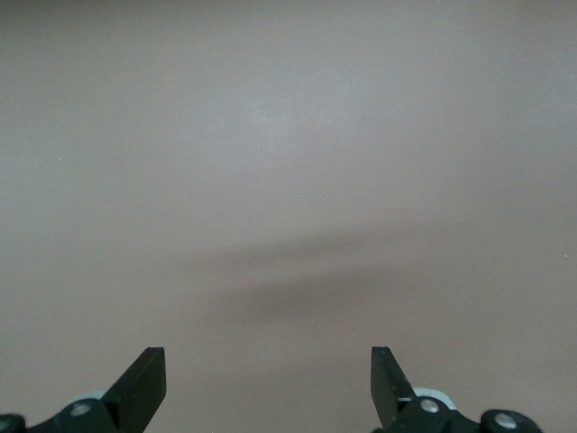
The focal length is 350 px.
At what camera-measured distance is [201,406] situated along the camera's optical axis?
0.618m

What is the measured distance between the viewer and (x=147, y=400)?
0.132 meters

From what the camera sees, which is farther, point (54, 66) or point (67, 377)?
point (67, 377)

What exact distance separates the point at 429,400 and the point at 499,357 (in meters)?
0.624

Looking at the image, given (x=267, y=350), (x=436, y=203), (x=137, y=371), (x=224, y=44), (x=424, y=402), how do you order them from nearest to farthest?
(x=424, y=402) < (x=137, y=371) < (x=224, y=44) < (x=436, y=203) < (x=267, y=350)

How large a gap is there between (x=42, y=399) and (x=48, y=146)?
44.3 cm

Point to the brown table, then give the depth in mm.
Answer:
(288,135), 550 mm

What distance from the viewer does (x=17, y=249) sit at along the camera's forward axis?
1.892ft

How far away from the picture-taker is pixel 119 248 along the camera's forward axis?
57.7 centimetres

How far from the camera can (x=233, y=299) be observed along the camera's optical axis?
0.589 meters

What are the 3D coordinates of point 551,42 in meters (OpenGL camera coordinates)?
(0.396, 0.271, -0.529)

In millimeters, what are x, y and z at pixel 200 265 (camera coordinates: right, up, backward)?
(-151, -75, -581)

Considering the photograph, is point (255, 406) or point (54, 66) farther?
point (255, 406)

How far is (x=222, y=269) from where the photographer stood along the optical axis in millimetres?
582

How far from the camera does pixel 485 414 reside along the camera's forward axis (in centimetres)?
9.9

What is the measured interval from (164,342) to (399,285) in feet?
1.358

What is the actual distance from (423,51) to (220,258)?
45.5 cm

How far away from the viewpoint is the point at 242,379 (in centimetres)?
61.0
